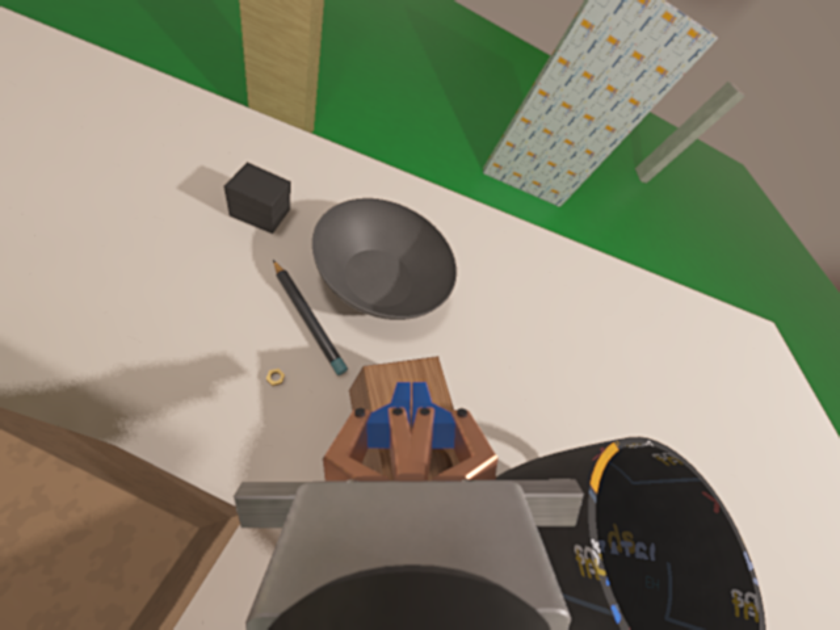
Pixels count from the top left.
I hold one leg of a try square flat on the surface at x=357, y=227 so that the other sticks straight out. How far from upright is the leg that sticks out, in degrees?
Around 46°.

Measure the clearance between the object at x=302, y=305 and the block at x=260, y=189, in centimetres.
Around 2.8 cm.

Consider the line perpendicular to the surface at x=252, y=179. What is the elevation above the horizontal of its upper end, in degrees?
Around 90°.

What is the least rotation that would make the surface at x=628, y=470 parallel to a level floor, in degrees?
Around 88°.

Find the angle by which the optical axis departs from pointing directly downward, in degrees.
Around 36°.

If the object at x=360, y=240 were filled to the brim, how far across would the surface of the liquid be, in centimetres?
Around 11.3 cm.

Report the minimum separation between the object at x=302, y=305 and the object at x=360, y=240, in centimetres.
Around 2.1 cm.

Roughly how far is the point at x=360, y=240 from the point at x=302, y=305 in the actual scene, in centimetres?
Around 8.3 cm.

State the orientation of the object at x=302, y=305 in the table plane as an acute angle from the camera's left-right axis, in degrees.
Around 53°.

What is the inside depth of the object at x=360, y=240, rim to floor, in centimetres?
Around 3.3 cm.

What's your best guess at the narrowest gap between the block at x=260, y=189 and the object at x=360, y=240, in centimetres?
Around 3.5 cm.

